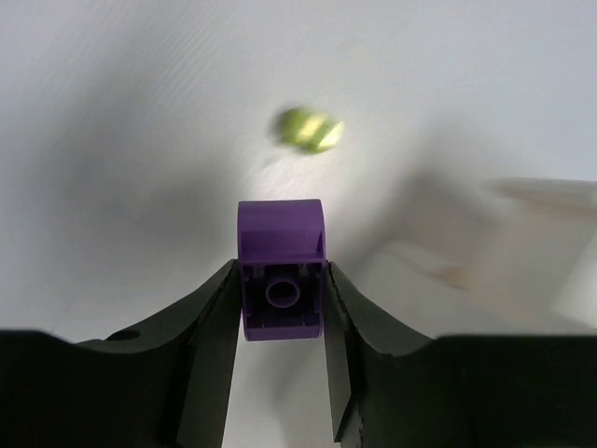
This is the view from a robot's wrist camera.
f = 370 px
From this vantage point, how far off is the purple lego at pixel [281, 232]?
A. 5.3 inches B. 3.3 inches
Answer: A
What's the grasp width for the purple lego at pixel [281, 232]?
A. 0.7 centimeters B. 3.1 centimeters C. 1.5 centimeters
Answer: B
